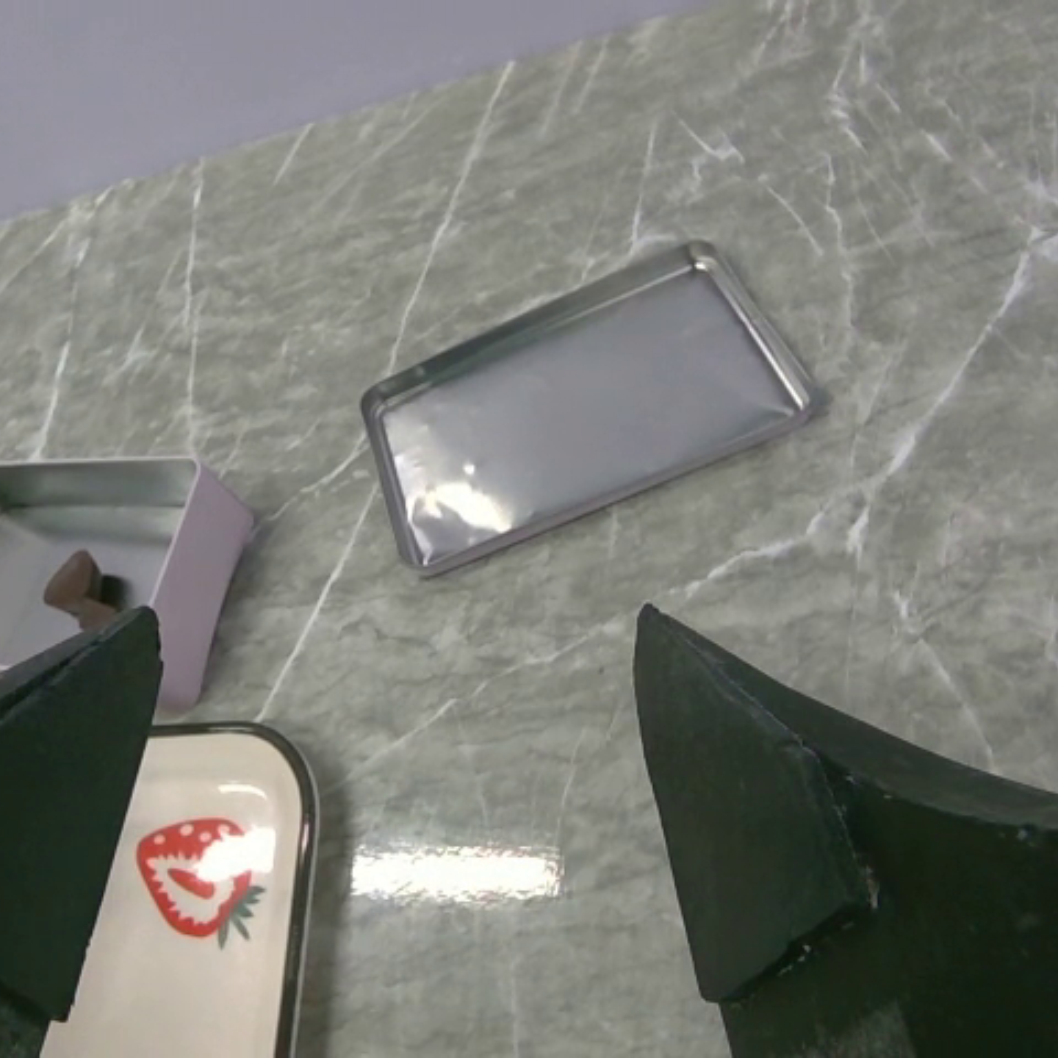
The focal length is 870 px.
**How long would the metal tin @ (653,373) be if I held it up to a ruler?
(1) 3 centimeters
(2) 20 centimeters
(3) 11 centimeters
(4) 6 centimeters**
(2) 20 centimeters

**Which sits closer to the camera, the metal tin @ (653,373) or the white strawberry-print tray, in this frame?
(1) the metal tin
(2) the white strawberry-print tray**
(2) the white strawberry-print tray

